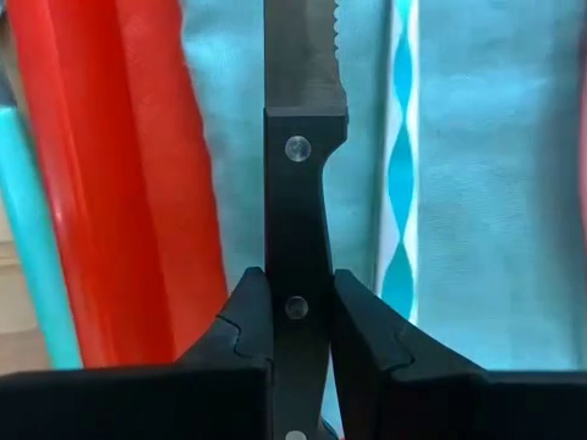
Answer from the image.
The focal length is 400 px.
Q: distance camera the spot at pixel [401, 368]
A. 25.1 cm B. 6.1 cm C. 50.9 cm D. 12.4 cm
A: B
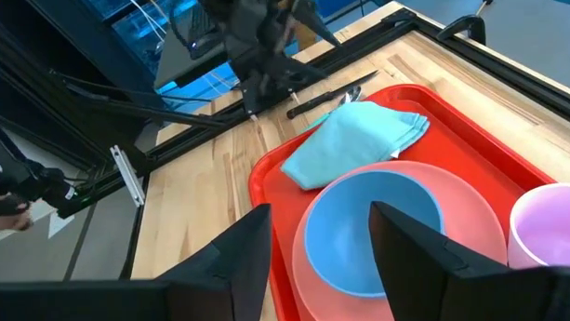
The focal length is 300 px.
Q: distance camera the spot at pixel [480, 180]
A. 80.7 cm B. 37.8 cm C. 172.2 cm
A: B
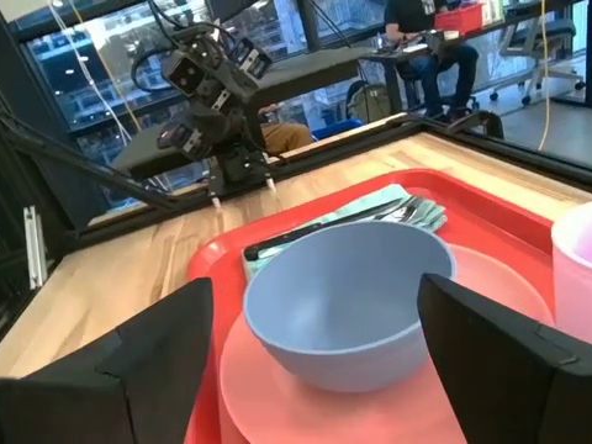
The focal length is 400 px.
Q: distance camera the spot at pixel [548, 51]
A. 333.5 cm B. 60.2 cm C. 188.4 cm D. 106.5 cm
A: A
